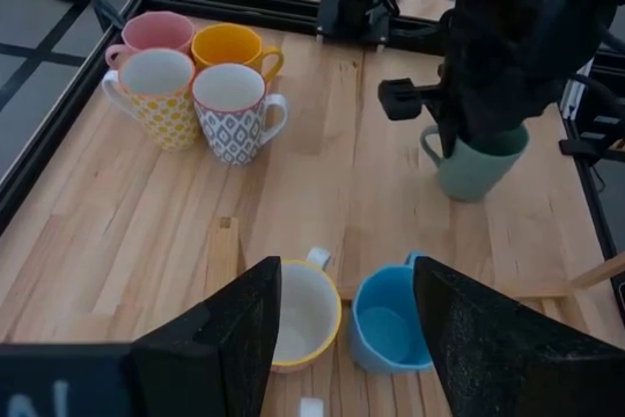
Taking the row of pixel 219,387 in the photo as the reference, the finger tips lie above it.
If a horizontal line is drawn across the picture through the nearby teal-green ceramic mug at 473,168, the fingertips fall below it.
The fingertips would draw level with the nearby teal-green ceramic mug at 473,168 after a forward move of 34 centimetres.
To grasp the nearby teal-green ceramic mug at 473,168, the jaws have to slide right.
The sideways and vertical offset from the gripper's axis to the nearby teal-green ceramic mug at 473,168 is 17 centimetres right and 5 centimetres down.
